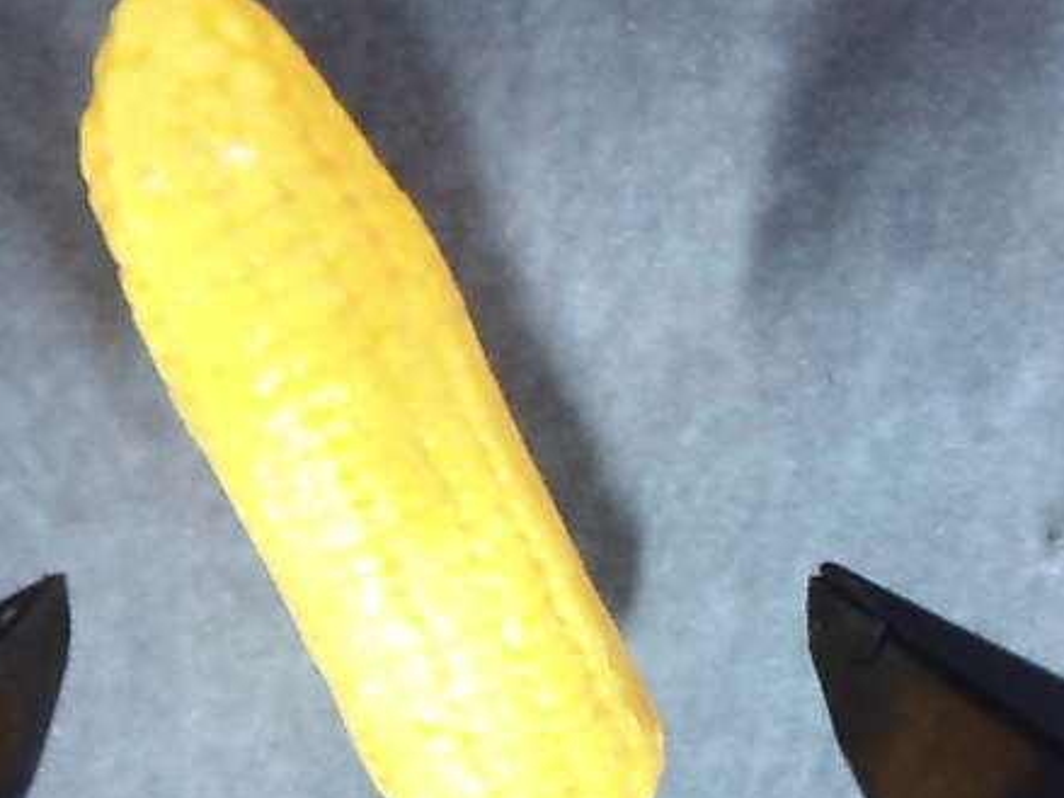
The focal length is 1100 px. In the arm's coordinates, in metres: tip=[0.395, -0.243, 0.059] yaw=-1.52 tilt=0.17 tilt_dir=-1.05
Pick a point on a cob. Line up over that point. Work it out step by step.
Cob: at (362, 529)
Going straight down, the gripper lands at: (436, 592)
Gap right in the image ≈ -0.009 m
Gap up in the image ≈ 0.008 m
Image right, in the arm's axes = (cos(yaw), sin(yaw)) = (cos(-1.52), sin(-1.52)) = (0.051, -0.999)
Image up, in the arm's axes = (-sin(yaw), cos(yaw)) = (0.999, 0.051)
Move = gap right × image right + gap up × image up = -0.009 × (0.051, -0.999) + 0.008 × (0.999, 0.051) = (0.008, 0.009) m
Target = tip + move = (0.395, -0.243) + (0.008, 0.009) = (0.403, -0.234) m
Length of the move = √(0.008² + 0.009²) = 0.012 m
Lined up before the move (within 0.02 m)? 0.012 < 0.02, so yes
